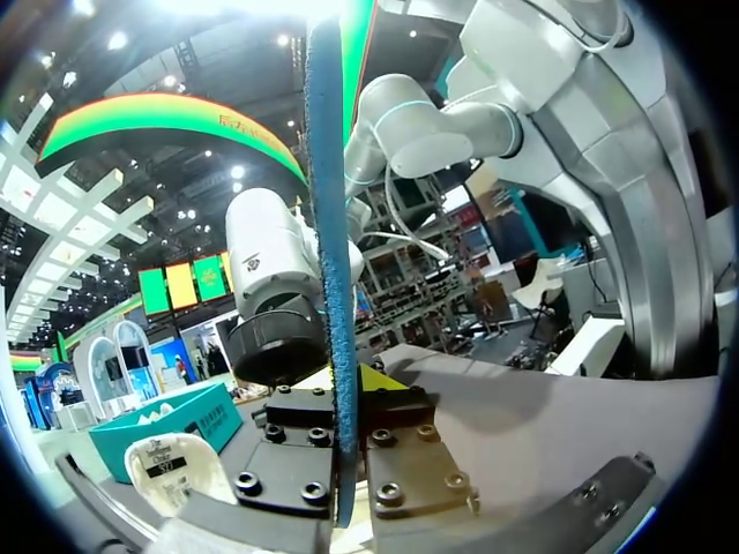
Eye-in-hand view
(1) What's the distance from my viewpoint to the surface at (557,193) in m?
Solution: 0.37 m.
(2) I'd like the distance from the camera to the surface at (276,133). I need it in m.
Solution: 4.67 m.
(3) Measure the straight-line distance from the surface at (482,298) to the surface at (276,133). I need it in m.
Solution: 5.27 m.
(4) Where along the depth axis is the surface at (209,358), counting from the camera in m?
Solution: 5.52 m.
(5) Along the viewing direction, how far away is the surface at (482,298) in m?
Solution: 2.67 m.
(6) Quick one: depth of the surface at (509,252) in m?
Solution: 4.31 m.
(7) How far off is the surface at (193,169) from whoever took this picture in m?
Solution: 4.22 m.
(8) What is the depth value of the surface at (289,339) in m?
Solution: 0.15 m.
